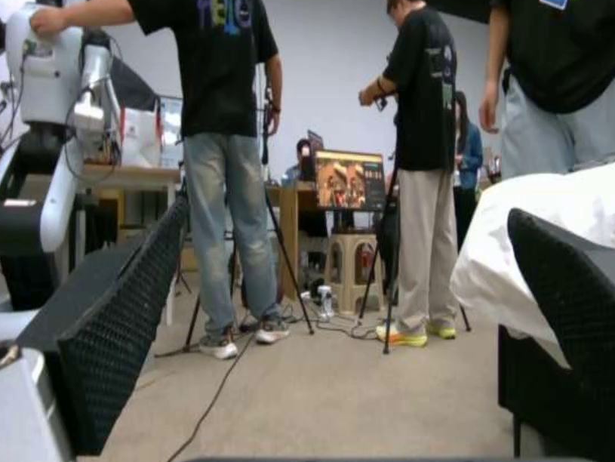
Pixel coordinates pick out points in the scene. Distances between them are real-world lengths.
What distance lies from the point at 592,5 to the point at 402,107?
961 mm

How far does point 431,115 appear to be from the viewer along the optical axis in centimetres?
165.6

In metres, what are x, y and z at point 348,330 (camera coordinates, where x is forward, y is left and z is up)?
(1.899, -0.213, -0.383)

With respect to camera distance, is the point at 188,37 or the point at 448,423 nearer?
the point at 448,423

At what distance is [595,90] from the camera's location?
84.4 centimetres

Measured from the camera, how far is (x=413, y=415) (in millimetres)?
1129

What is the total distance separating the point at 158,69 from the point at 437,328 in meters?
3.741

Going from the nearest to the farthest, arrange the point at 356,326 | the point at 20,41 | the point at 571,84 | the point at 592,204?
1. the point at 592,204
2. the point at 571,84
3. the point at 20,41
4. the point at 356,326

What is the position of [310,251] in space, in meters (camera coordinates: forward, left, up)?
(2.957, -0.030, -0.120)

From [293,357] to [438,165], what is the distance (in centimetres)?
90.7

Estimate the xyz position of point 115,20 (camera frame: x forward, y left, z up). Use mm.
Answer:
(1353, 694, 575)

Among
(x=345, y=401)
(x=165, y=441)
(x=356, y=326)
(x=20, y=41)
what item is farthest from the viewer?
(x=356, y=326)

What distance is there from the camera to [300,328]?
77.07 inches

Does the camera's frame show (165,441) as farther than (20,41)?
No

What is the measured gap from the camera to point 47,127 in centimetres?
145.3

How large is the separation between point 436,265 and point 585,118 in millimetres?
925

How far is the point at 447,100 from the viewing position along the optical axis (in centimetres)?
168.8

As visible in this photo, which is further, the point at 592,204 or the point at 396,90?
the point at 396,90

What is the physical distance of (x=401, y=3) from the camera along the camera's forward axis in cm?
192.2

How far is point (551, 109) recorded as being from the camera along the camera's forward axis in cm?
91.5

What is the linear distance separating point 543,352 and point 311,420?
69.1cm

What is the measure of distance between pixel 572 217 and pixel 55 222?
1488mm

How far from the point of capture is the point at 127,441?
1025mm
